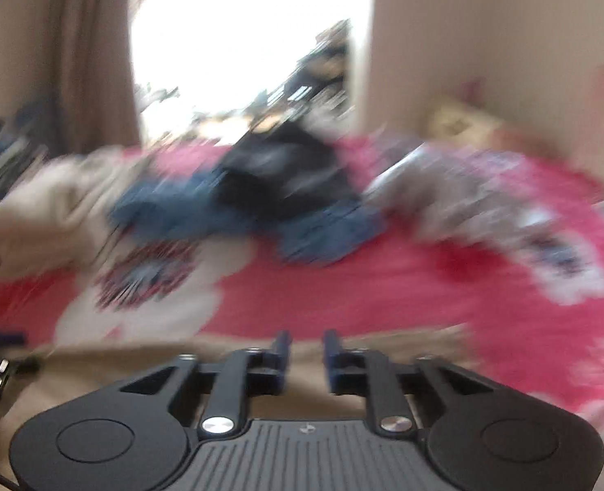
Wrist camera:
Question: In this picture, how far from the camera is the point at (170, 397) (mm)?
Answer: Maybe 62 millimetres.

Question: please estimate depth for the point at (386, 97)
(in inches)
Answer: Roughly 55.2 inches from the viewpoint.

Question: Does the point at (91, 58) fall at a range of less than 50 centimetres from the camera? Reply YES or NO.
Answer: NO

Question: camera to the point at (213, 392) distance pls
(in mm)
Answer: Somewhere near 69 millimetres.

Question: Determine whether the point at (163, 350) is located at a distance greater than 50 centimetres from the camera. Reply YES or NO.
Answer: NO

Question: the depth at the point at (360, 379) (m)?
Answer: 0.084 metres, roughly.

